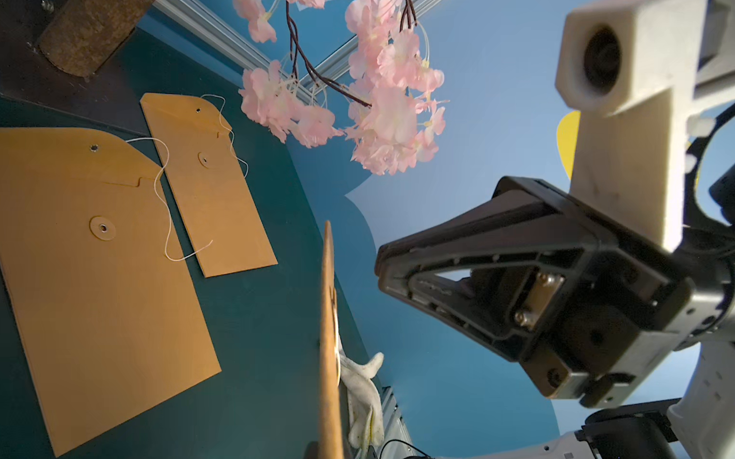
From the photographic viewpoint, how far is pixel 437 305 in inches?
6.04

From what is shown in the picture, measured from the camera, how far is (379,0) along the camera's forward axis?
0.346 metres

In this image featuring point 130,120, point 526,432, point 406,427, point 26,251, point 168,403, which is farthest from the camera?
point 406,427

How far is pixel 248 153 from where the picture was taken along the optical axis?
58.2 centimetres

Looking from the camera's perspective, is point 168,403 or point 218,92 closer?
point 168,403

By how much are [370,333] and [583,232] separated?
0.688 m

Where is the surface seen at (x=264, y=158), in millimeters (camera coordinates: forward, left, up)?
(631, 208, 128)

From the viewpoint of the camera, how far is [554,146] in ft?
2.260

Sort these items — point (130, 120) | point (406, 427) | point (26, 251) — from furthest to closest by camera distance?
point (406, 427), point (130, 120), point (26, 251)

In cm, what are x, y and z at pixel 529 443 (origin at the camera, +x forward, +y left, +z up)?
(71.1, -34.7, -43.7)

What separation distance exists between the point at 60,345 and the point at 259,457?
241 millimetres

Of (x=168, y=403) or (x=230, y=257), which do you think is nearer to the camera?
(x=168, y=403)

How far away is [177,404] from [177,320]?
78mm

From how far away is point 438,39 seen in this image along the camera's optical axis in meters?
0.733

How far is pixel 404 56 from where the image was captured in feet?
1.054

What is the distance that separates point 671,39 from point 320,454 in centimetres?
14.8

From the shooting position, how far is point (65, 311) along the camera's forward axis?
0.226m

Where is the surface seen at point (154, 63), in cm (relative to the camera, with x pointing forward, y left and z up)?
(44.0, 30.2, 21.7)

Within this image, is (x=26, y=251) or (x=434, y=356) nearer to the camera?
(x=26, y=251)

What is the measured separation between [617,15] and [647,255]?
0.084 m

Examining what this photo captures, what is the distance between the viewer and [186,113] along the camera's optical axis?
449 mm

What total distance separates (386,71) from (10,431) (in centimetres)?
39.4

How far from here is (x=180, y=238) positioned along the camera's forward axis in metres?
0.364
